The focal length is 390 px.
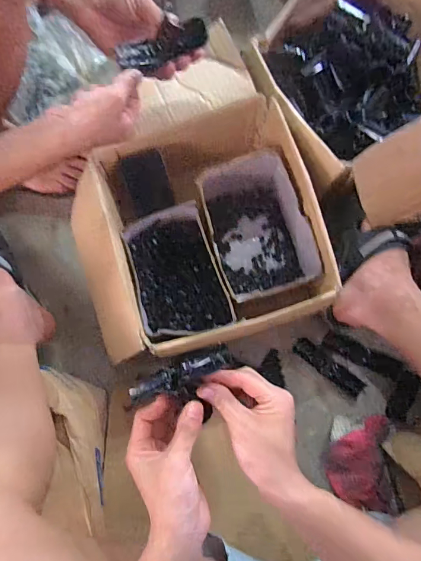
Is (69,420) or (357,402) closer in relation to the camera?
(69,420)

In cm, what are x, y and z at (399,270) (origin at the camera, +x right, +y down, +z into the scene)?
(27.6, -1.4, 59.6)

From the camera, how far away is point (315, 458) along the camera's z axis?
61.9 centimetres

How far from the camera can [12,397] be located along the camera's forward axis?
501mm

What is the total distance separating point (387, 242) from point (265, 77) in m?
0.317

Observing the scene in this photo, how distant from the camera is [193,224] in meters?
0.630

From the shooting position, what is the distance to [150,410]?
0.395m

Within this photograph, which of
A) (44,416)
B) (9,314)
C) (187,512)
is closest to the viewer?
(187,512)

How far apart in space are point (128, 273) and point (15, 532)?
0.348 meters

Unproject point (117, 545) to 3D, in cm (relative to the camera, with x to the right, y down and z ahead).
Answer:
(-12.0, 34.3, 47.9)

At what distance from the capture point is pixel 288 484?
358 millimetres

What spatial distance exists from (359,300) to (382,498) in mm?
311

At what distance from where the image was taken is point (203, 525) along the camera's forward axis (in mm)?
367

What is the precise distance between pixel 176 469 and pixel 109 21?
54.7 centimetres

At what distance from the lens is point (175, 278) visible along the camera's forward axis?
626mm

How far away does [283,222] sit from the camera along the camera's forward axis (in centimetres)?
69.6

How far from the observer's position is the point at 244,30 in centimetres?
77.5

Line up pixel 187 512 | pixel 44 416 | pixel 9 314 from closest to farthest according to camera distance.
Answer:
pixel 187 512 → pixel 44 416 → pixel 9 314

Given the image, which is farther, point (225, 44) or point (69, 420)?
point (225, 44)

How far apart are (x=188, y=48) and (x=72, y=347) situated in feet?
1.612

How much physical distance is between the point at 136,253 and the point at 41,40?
45.8 centimetres

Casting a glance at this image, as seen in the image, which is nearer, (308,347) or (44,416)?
(44,416)

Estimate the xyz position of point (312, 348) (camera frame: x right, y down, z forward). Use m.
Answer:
(0.169, 0.116, 0.661)
